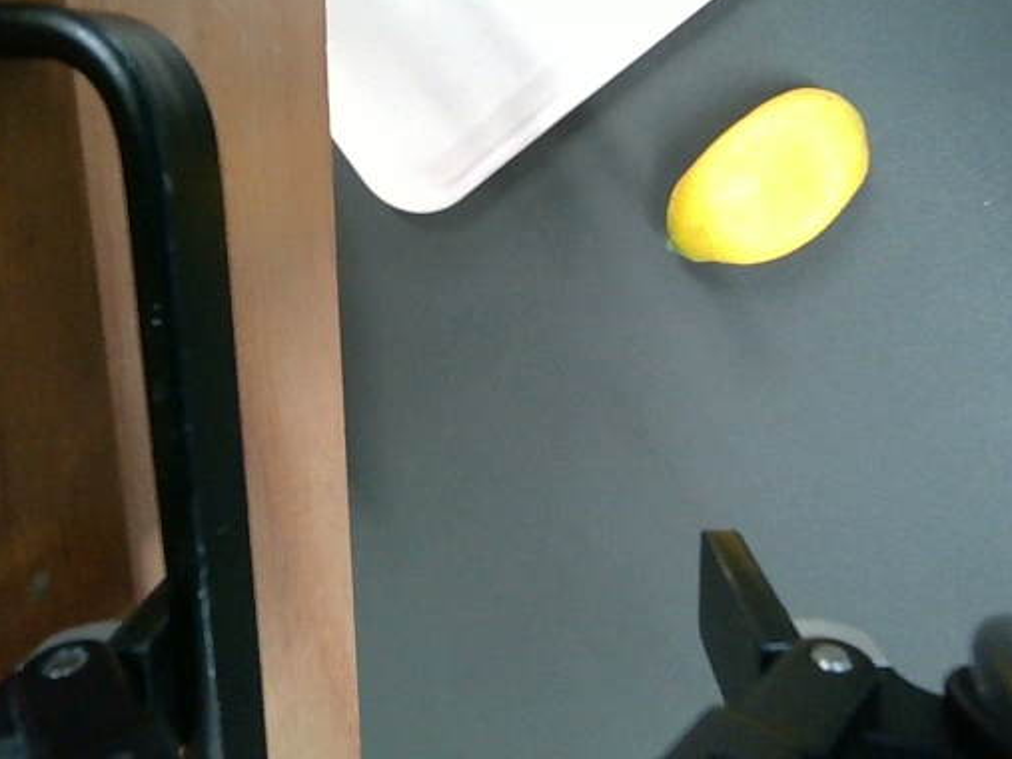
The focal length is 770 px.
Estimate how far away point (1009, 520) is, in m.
0.334
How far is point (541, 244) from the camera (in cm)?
36.5
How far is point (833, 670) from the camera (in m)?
0.092
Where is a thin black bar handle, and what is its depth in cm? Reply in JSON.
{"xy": [142, 78], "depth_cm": 9.7}
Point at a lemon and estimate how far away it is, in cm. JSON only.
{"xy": [777, 178], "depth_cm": 29.2}
